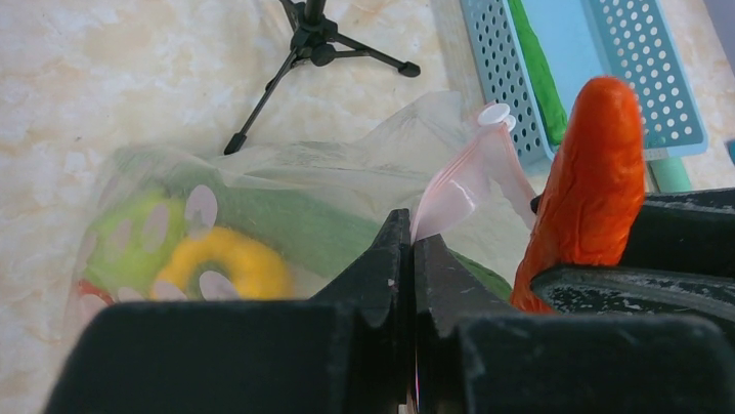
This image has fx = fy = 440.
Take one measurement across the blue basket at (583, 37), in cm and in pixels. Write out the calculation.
Physical size ≈ 21.9 cm
Opposite edges: (477, 65), (662, 17)
Size in the image = √((662 - 477)² + (65 - 17)²) = 191 px
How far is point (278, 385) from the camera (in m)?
0.031
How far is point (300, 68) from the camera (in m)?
0.418
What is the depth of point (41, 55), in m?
0.347
